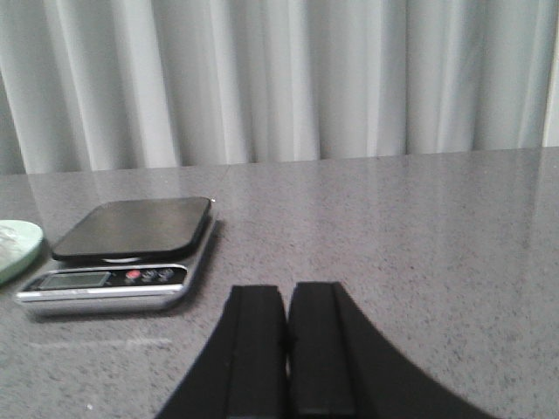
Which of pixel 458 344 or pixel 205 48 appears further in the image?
pixel 205 48

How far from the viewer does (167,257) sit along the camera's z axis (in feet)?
1.304

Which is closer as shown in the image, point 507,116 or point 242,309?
point 242,309

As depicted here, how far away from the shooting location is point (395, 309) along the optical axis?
0.347 metres

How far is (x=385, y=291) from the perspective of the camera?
1.223 ft

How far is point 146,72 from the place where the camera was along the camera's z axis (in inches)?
30.30

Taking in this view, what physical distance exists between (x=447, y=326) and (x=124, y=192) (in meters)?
0.531

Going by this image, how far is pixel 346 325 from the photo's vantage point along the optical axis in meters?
0.090

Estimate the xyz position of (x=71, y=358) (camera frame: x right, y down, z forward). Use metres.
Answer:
(-0.150, 0.116, 0.318)

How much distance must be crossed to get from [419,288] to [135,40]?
636 mm

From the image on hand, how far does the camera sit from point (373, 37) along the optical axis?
0.723m

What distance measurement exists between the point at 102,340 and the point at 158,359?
0.183 ft

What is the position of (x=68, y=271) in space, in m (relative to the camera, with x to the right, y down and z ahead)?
(-0.190, 0.066, 0.395)

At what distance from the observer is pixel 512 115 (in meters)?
0.775

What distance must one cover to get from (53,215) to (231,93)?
353 millimetres

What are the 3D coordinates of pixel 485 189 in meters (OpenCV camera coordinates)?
(0.285, -0.013, 0.593)

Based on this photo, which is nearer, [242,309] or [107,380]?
[242,309]

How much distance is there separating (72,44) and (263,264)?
0.574 meters

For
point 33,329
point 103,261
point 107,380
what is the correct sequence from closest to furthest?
point 107,380 → point 33,329 → point 103,261

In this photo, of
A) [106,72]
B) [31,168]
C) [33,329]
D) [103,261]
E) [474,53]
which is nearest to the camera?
[33,329]

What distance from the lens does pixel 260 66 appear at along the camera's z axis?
76.9cm

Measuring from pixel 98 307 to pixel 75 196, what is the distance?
1.259 feet

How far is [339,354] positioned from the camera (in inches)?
3.32
